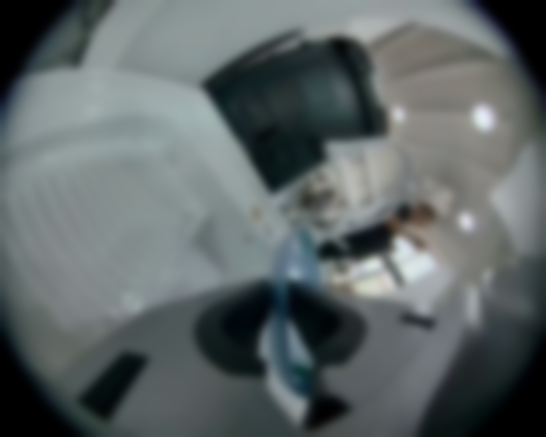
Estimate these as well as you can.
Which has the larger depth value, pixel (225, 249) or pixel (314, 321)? Pixel (225, 249).
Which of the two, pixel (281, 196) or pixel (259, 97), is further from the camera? Pixel (281, 196).
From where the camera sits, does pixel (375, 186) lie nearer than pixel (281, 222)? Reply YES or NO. NO.
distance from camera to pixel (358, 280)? 414.2 cm.
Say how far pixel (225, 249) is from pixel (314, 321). 27.2 cm.
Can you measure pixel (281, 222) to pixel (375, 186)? 715.8 cm.
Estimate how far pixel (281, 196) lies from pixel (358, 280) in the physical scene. 437.8 cm.
